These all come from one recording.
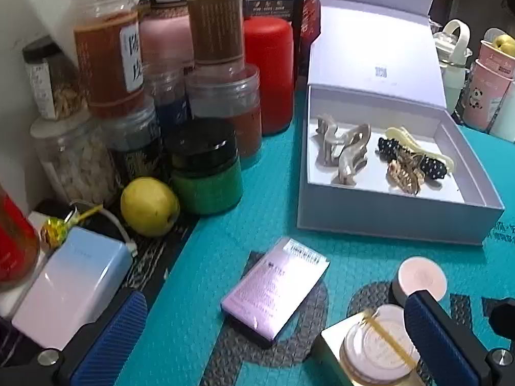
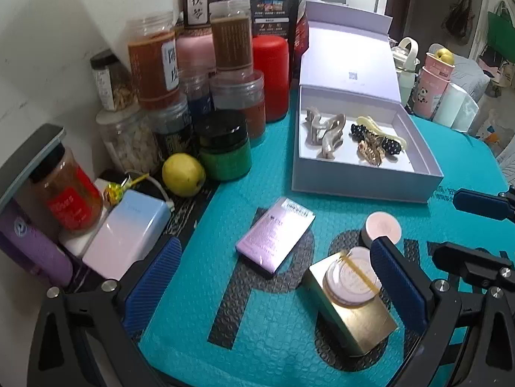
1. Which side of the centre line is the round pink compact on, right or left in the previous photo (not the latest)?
right
